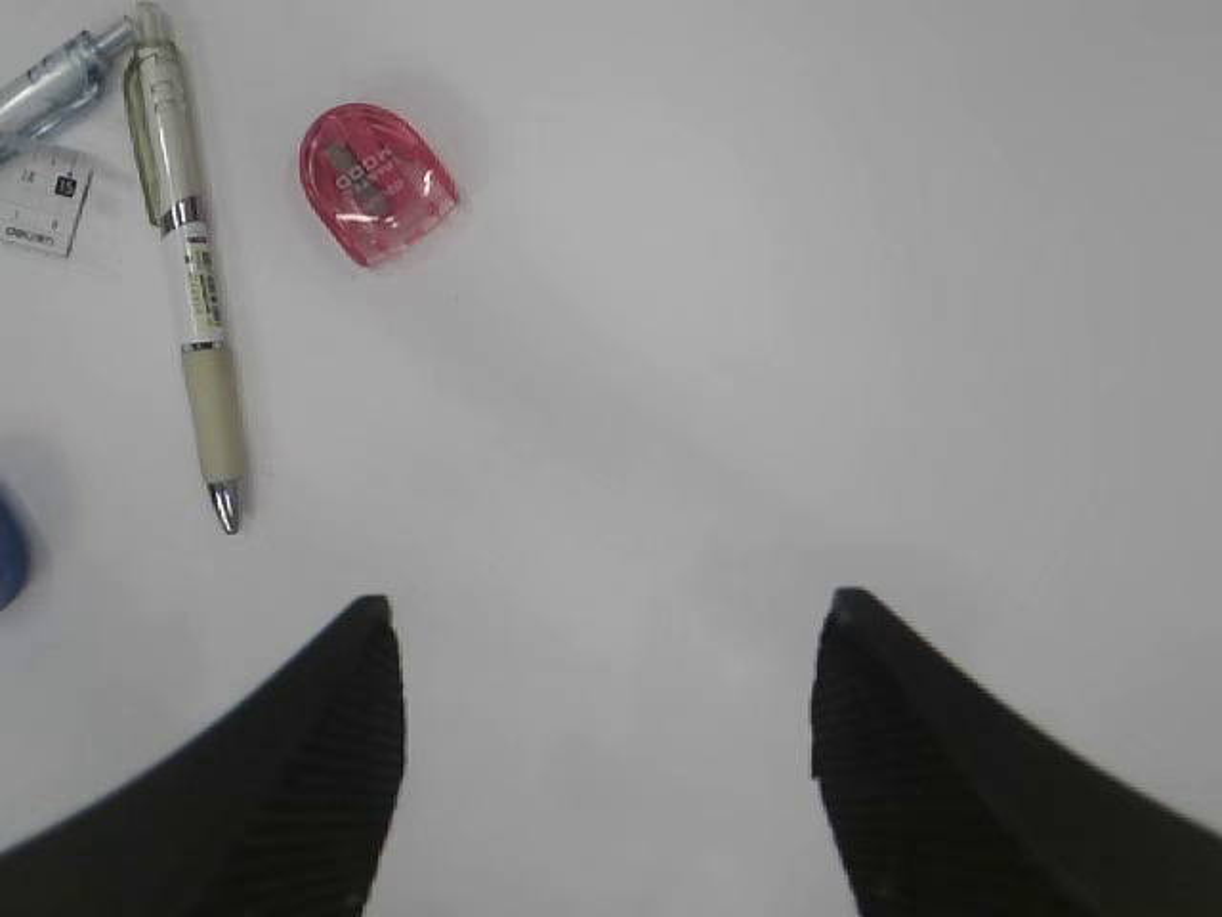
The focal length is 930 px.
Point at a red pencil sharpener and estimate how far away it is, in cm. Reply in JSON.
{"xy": [379, 190], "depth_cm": 26.6}
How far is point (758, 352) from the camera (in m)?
0.300
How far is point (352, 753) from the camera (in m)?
0.096
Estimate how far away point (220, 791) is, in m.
0.074
